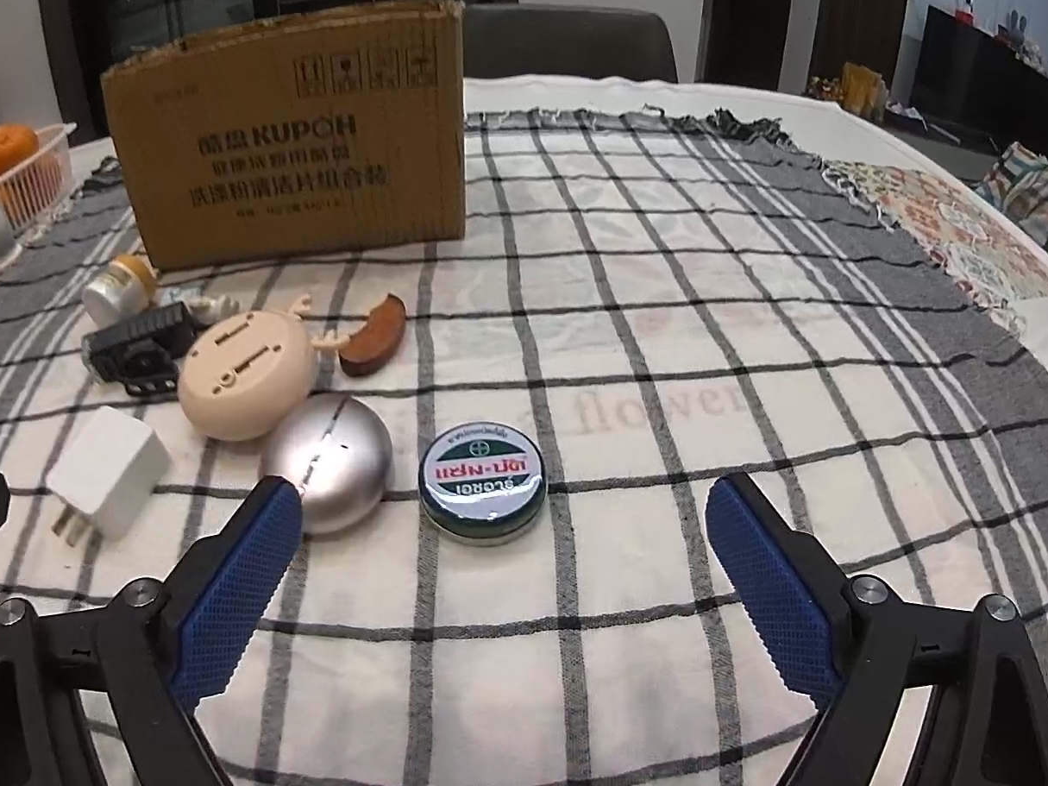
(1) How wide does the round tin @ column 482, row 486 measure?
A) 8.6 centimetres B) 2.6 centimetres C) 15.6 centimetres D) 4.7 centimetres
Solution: D) 4.7 centimetres
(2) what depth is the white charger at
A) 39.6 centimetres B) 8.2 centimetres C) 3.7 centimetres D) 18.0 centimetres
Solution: D) 18.0 centimetres
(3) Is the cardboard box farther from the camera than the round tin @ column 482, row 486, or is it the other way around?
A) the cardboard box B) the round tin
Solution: A) the cardboard box
